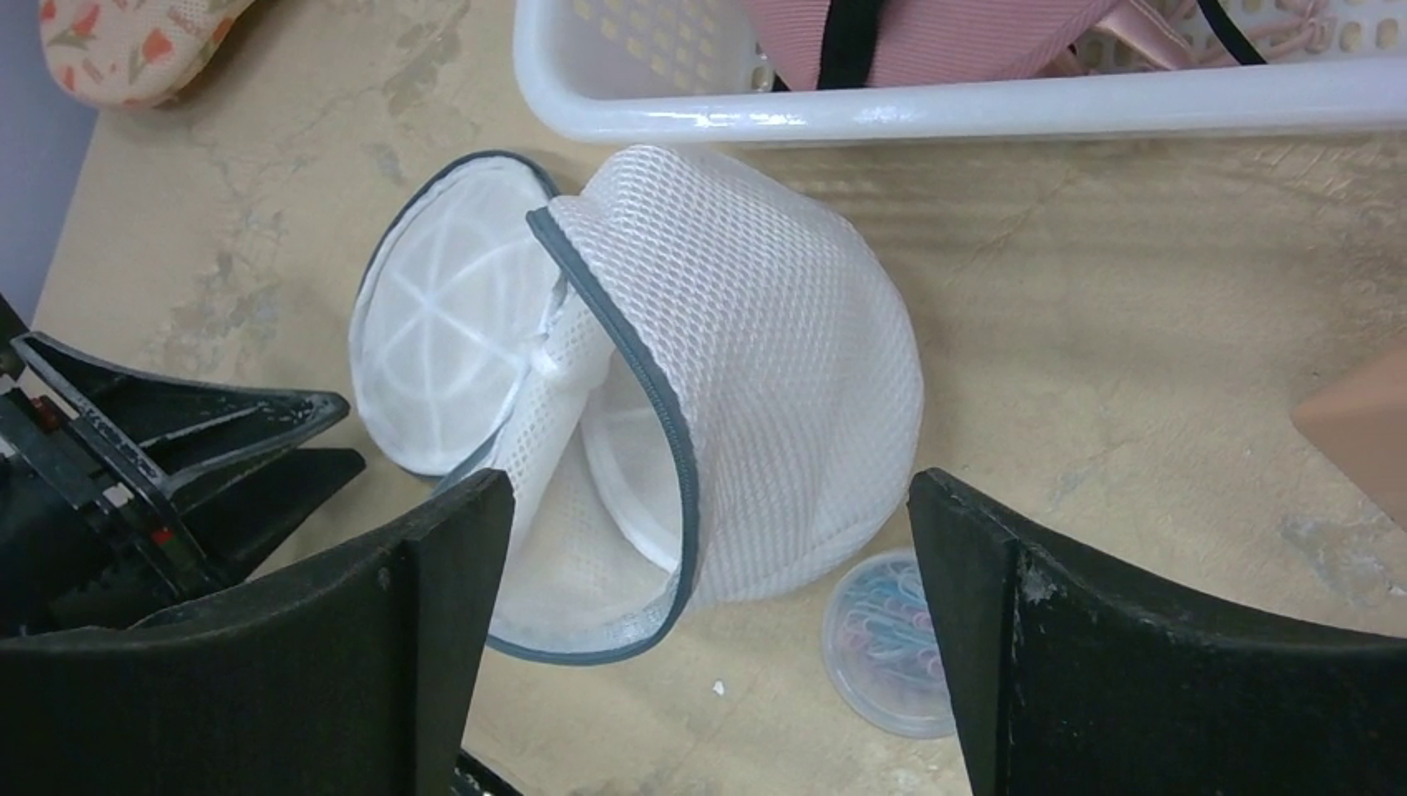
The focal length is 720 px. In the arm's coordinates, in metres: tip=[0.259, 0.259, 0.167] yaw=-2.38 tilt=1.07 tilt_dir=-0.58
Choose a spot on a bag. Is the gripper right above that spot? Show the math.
Bag: pixel (691, 407)
Spot straight below the gripper: (821, 489)
Gap right in the image ≈ -0.020 m
Gap up in the image ≈ 0.021 m
Image right, in the arm's axes = (cos(yaw), sin(yaw)) = (cos(-2.38), sin(-2.38)) = (-0.724, -0.690)
Image up, in the arm's axes = (-sin(yaw), cos(yaw)) = (0.690, -0.724)
Move = gap right × image right + gap up × image up = -0.020 × (-0.724, -0.690) + 0.021 × (0.690, -0.724) = (0.029, -0.001) m
Goal = tip + move = (0.259, 0.259) + (0.029, -0.001) = (0.288, 0.258) m
Length of the move = √(0.029² + (-0.001)²) = 0.029 m
Lined up (within 0.02 m)? 0.029 ≥ 0.02, so no
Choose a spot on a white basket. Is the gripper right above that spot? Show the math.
White basket: pixel (642, 70)
Spot straight below the gripper: (821, 489)
Gap right in the image ≈ -0.062 m
Gap up in the image ≈ 0.158 m
Image right, in the arm's axes = (cos(yaw), sin(yaw)) = (cos(-2.38), sin(-2.38)) = (-0.724, -0.690)
Image up, in the arm's axes = (-sin(yaw), cos(yaw)) = (0.690, -0.724)
Move = gap right × image right + gap up × image up = -0.062 × (-0.724, -0.690) + 0.158 × (0.690, -0.724) = (0.154, -0.072) m
Goal = tip + move = (0.259, 0.259) + (0.154, -0.072) = (0.413, 0.187) m
Length of the move = √(0.154² + (-0.072)²) = 0.170 m
Lined up (within 0.02 m)? 0.170 ≥ 0.02, so no
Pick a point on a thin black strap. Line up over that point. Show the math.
Thin black strap: pixel (837, 62)
Spot straight below the gripper: (821, 489)
Gap right in the image ≈ 0.008 m
Gap up in the image ≈ 0.152 m
Image right, in the arm's axes = (cos(yaw), sin(yaw)) = (cos(-2.38), sin(-2.38)) = (-0.724, -0.690)
Image up, in the arm's axes = (-sin(yaw), cos(yaw)) = (0.690, -0.724)
Move = gap right × image right + gap up × image up = 0.008 × (-0.724, -0.690) + 0.152 × (0.690, -0.724) = (0.099, -0.116) m
Goal = tip + move = (0.259, 0.259) + (0.099, -0.116) = (0.358, 0.143) m
Length of the move = √(0.099² + (-0.116)²) = 0.153 m
Lined up to begin with (within 0.02 m)? 0.153 ≥ 0.02, so no
